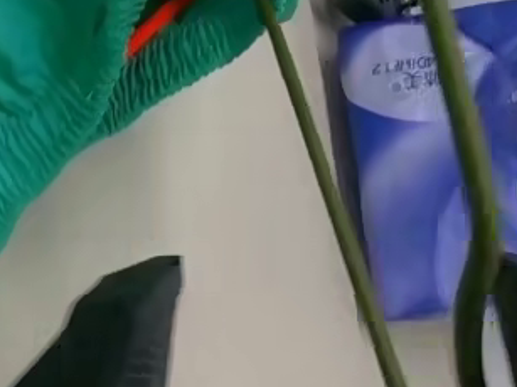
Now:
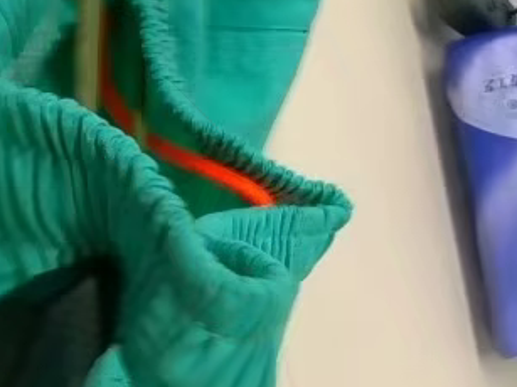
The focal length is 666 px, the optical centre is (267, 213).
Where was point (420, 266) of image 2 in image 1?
[304, 233]
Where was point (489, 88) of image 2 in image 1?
[376, 71]
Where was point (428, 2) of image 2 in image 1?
out of view
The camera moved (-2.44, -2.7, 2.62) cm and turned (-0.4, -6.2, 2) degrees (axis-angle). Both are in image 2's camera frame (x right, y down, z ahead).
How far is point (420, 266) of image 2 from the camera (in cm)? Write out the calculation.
In image 1: (304, 233)
Lens distortion: small
Without the rotation = (304, 233) rotated by (0.4, 6.2, -2) degrees = (378, 226)
Shift in x = 378 - 420 = -42 px
Pixels from centre = 378 - 267 = 111 px
Depth = (focal length * move right - pixels from centre * move ahead) / shift = (666 * (-2.44) - 111 * 2.62) / (-42) = (-1625.04 - 290.82) / (-42) = -1915.86 / (-42) = 45.6 cm
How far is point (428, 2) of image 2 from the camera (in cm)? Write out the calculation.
In image 1: out of view, so can't triangulate
Estimated depth ≈ 56.5 cm
